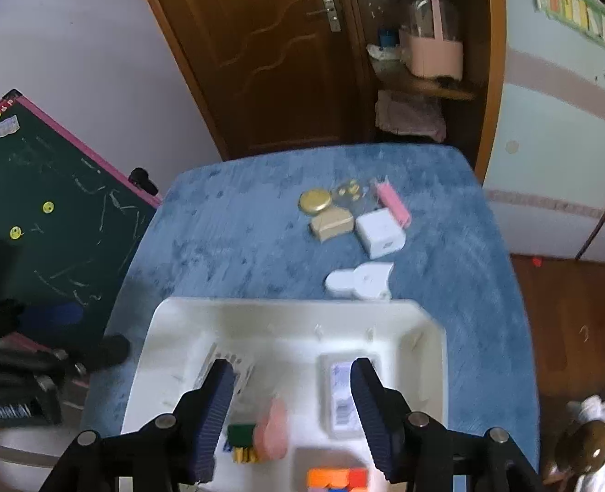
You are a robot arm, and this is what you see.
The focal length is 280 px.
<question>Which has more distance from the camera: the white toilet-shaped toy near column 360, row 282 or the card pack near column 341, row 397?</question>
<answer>the white toilet-shaped toy</answer>
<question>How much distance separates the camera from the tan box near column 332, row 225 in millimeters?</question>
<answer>410 millimetres</answer>
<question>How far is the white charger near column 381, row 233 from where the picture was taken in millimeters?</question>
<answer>377 millimetres</answer>
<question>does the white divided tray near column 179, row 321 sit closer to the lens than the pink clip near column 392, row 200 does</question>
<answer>yes</answer>
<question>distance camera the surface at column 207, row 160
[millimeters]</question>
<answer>1521 millimetres</answer>
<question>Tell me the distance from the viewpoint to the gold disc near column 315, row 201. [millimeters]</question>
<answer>464 millimetres</answer>
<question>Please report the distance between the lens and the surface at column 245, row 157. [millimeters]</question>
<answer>1664 millimetres</answer>
